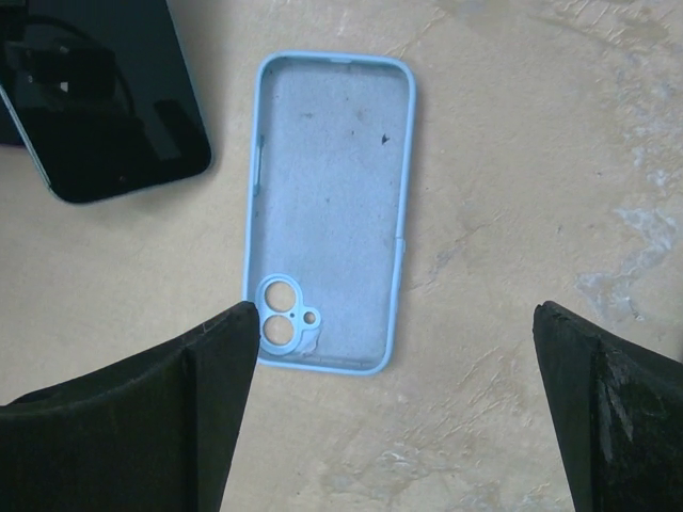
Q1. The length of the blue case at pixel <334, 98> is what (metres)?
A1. 0.154

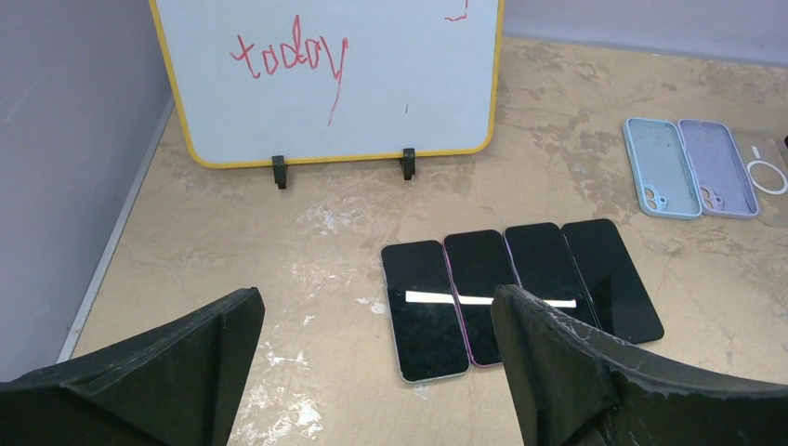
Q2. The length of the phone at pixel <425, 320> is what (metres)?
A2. 0.142

